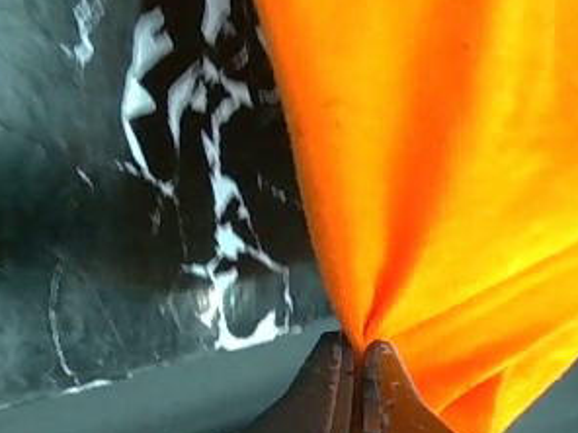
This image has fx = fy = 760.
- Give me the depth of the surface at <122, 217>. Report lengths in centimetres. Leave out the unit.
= 17.6
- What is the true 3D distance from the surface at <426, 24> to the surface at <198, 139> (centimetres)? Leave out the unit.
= 5.8
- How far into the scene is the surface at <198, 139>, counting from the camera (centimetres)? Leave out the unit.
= 18.2
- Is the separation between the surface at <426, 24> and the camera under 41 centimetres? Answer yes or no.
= yes
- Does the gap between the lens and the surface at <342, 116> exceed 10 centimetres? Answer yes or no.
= yes
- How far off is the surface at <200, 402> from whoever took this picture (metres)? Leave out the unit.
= 0.201
